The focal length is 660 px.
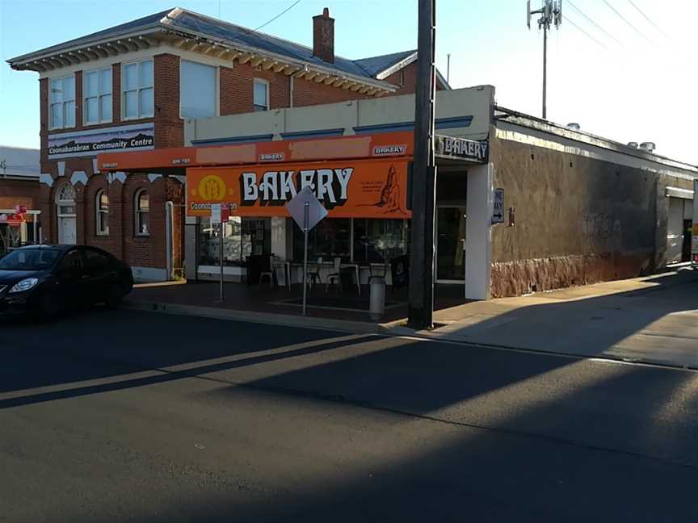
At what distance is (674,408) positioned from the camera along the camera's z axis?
702 centimetres

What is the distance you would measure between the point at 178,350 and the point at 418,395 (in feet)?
14.1

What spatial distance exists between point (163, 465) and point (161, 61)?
1909 centimetres

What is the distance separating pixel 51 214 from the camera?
26.2 meters

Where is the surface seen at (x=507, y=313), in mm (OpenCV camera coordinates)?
(3340, 1096, 13945)

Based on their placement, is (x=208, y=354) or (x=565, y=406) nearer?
(x=565, y=406)

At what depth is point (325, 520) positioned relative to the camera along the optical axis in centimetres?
420

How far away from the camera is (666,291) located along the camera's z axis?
1948 cm

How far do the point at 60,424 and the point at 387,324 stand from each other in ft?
23.3

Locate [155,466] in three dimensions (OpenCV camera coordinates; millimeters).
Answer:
(-1498, 1592, 5133)

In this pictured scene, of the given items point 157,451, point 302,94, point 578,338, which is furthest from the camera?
point 302,94

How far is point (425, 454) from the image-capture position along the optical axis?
551cm

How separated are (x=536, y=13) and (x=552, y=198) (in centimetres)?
2550

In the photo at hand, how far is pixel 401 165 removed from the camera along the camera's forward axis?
46.5ft

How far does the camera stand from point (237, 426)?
625 cm

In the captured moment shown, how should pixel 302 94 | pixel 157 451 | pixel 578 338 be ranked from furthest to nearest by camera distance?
pixel 302 94, pixel 578 338, pixel 157 451

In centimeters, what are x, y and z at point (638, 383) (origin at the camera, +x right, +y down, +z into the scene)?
(358, 151, 820)

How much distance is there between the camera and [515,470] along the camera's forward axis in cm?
517

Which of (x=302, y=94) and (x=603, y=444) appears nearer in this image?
(x=603, y=444)

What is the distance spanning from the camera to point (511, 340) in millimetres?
11219

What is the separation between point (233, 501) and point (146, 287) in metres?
16.0

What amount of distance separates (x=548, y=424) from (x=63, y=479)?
431 centimetres

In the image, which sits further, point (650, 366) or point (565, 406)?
point (650, 366)
